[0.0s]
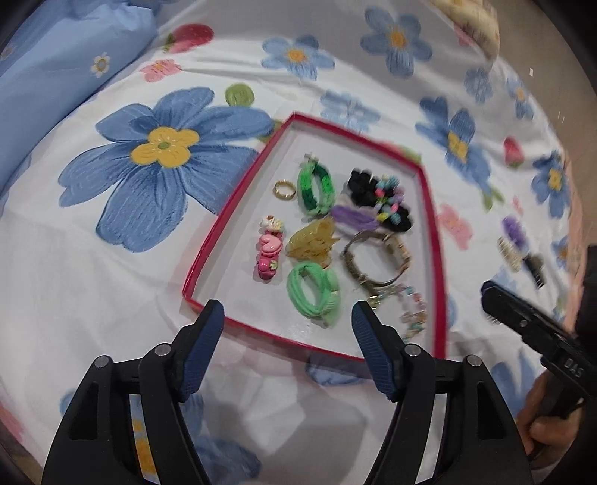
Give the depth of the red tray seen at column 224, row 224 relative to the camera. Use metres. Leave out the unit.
0.185
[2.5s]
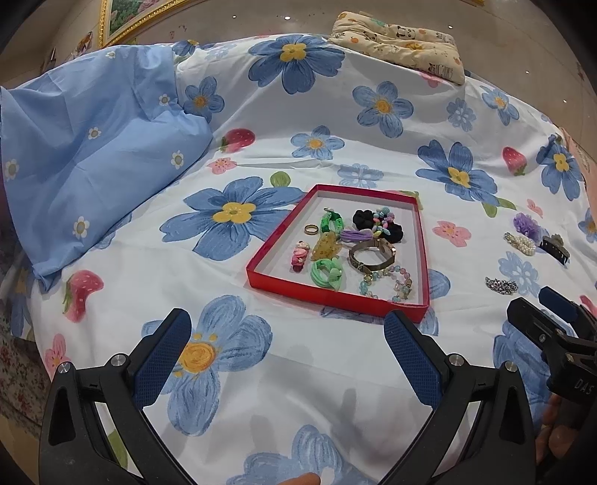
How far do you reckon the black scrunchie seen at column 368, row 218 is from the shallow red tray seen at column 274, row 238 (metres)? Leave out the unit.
0.161
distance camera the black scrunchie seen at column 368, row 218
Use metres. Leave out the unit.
0.367
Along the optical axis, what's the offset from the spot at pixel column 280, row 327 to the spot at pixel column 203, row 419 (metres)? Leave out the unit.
-0.058
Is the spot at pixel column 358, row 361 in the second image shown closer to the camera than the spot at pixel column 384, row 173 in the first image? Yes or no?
yes
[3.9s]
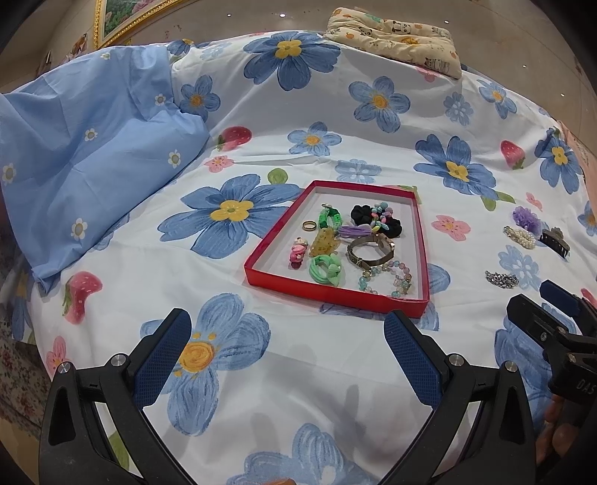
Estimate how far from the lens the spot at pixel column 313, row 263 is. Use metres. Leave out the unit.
0.293
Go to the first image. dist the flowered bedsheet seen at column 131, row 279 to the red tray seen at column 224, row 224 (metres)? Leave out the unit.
0.090
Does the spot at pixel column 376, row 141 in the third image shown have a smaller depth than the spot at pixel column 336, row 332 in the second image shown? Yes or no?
no
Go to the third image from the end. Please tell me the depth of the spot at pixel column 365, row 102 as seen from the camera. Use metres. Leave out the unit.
0.368
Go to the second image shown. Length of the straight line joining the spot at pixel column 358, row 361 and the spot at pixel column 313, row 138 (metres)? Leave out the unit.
0.593
